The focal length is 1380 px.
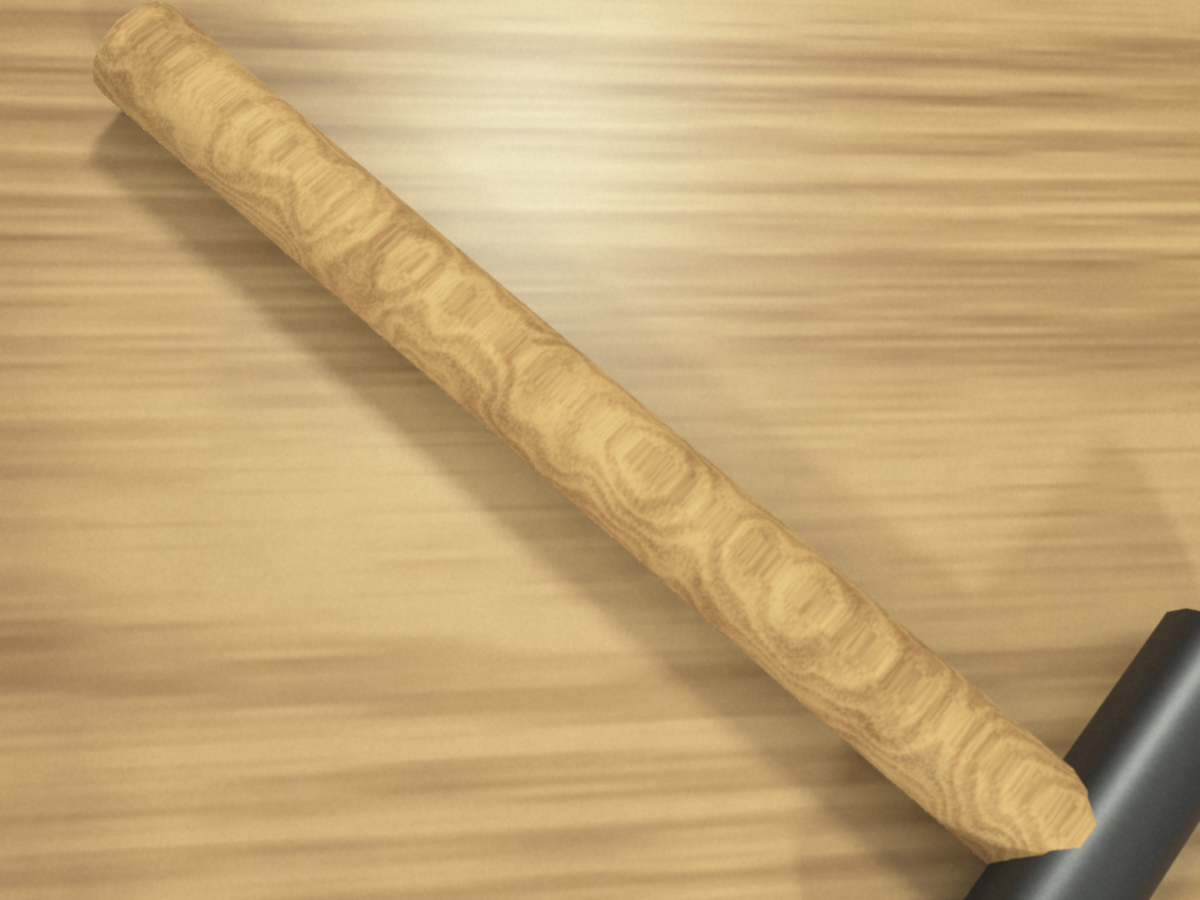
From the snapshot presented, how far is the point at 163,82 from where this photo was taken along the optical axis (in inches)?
11.47

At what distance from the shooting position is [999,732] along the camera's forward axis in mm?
261

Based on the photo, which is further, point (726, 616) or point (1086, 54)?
point (1086, 54)

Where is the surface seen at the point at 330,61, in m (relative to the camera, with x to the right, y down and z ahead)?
(-0.064, -0.092, 0.327)

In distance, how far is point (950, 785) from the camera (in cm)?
25.9

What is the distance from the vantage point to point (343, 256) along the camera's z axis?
0.283 m

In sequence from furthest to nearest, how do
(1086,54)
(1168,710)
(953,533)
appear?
(1086,54), (953,533), (1168,710)

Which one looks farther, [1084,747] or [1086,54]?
[1086,54]

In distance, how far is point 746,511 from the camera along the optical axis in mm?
271

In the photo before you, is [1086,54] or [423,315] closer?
[423,315]

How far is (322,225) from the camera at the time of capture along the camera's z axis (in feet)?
0.931

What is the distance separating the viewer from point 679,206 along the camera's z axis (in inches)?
12.78

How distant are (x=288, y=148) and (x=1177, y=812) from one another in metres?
0.219

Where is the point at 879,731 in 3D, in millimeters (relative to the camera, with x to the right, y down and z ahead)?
(53, 53, 262)

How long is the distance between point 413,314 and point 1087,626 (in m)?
0.158

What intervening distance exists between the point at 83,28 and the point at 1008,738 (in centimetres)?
25.7

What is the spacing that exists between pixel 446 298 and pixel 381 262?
16 mm

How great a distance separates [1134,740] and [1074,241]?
0.423 feet

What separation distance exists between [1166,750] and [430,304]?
0.167 meters

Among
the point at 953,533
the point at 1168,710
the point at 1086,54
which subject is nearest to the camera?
the point at 1168,710

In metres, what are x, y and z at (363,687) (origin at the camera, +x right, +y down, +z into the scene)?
(-0.047, 0.047, 0.273)

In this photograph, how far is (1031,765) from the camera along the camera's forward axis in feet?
0.848

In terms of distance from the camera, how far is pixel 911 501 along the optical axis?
304 millimetres
